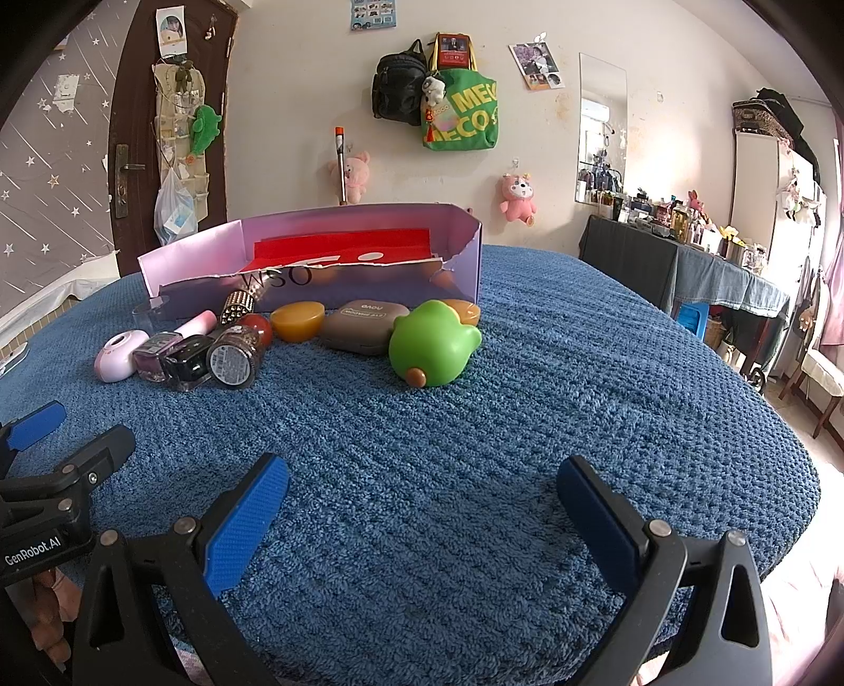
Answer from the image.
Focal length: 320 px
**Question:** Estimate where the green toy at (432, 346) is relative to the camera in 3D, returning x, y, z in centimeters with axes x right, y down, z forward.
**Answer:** (0.4, -0.9, 14.8)

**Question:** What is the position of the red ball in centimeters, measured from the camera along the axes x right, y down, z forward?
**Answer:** (-10.3, -2.8, 17.6)

